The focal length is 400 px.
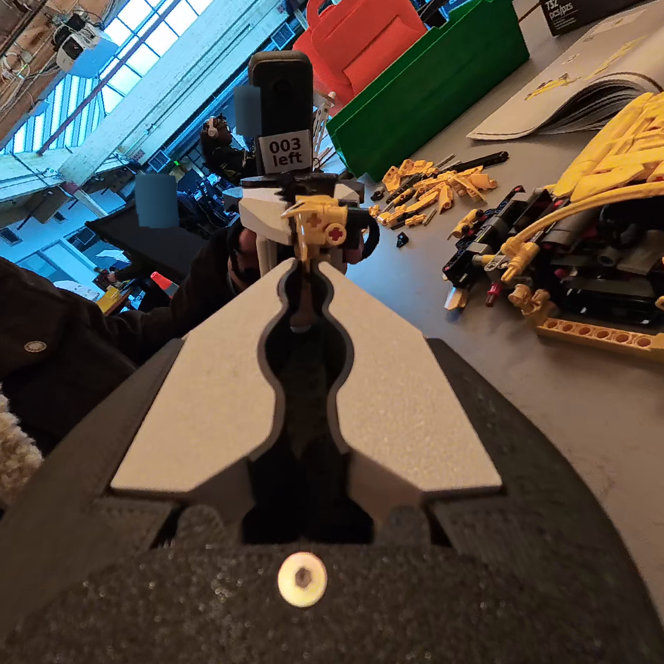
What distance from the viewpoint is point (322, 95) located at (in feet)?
3.172

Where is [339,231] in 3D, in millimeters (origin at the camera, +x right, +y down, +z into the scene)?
(2, -40, 151)

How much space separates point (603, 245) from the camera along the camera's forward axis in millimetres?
218

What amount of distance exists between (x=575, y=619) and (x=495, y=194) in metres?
0.354

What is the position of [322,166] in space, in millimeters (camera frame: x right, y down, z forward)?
(-28, -453, 1043)

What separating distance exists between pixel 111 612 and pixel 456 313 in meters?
0.255

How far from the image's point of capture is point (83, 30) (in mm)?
3735

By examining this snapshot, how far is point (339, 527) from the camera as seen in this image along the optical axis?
7.47 inches

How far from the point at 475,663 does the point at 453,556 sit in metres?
0.011

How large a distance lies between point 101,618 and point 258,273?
0.252m

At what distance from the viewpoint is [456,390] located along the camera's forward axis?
0.084m

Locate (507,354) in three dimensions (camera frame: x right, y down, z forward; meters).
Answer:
(0.094, 0.010, 0.222)

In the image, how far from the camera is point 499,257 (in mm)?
237

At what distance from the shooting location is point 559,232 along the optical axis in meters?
0.193

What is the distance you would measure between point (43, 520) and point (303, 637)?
42 mm

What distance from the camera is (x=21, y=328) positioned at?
0.311 meters

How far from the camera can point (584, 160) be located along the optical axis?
0.573 feet
